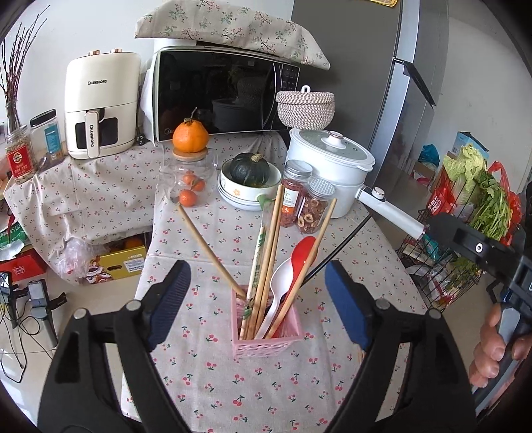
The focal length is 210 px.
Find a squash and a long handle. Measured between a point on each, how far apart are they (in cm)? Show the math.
Squash: pixel (248, 169), depth ≈ 46.6 cm
Long handle: pixel (189, 223), depth ≈ 17.9 cm
Offset in the image plane ≈ 11.4 cm
Depth offset = 46.6 − 17.9 = 28.7 cm
Total distance = √(offset in the image plane² + depth offset²) = √(11.4² + 28.7²) = 30.9 cm
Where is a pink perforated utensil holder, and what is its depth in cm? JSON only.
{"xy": [291, 331], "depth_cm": 21.0}
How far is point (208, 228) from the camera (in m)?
0.429
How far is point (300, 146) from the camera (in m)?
0.442
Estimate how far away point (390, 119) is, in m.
0.518
